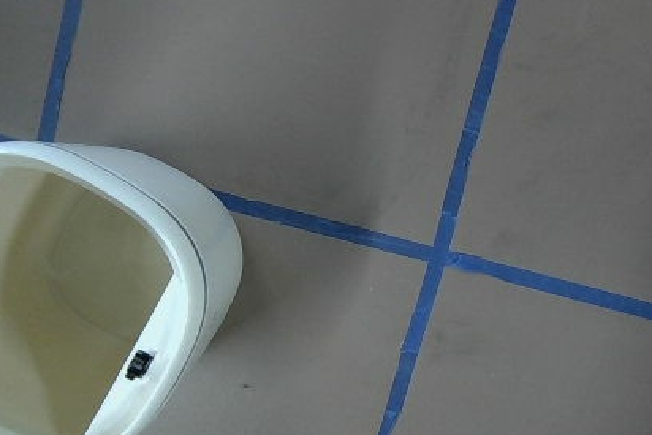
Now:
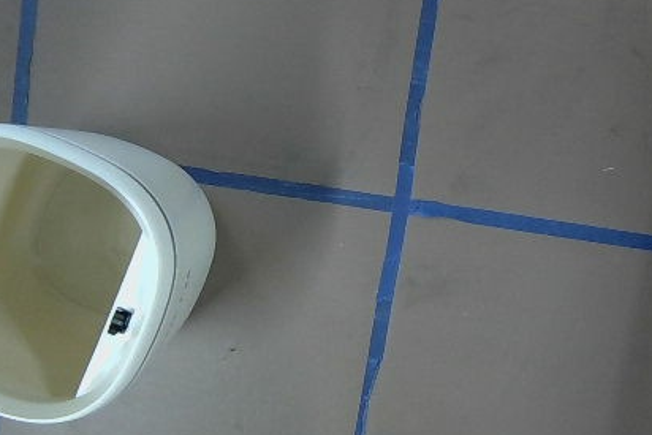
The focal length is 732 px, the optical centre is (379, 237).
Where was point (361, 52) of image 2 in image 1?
[415, 93]
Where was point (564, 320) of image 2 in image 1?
[594, 392]
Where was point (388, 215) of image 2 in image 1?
[424, 265]
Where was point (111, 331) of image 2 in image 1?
[129, 375]
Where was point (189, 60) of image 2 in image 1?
[234, 82]
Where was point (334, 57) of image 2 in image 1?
[386, 95]
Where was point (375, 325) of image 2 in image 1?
[397, 376]
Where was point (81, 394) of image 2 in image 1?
out of view
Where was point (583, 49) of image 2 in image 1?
[647, 115]
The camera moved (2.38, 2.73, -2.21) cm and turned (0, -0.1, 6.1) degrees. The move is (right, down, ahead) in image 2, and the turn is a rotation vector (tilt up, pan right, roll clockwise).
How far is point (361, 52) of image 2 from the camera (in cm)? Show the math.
Match in image 1: (415, 93)
Lens distortion: small
With the camera's turn undone = (415, 93) rotated by (0, 0.1, -6.1) degrees = (401, 90)
Disparity in x = 401 - 361 = 40 px
Pixels from centre = 401 - 379 = 22 px
Depth = (focal length · move right - pixels from centre · move ahead) / disparity = (732 · 2.38 - 22 · (-2.21)) / 40 = (1742.16 - (-48.62)) / 40 = 1790.78 / 40 = 44.8 cm
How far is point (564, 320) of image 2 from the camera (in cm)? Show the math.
Match in image 1: (594, 392)
Lens distortion: small
With the camera's turn undone = (594, 392) rotated by (0, 0.1, -6.1) degrees = (611, 368)
Disparity in y = 368 - 320 = 48 px
Pixels from centre = 368 - 237 = 131 px
Depth = (focal length · move down - pixels from centre · move ahead) / disparity = (732 · 2.73 - 131 · (-2.21)) / 48 = (1998.36 - (-289.51)) / 48 = 2287.87 / 48 = 47.7 cm
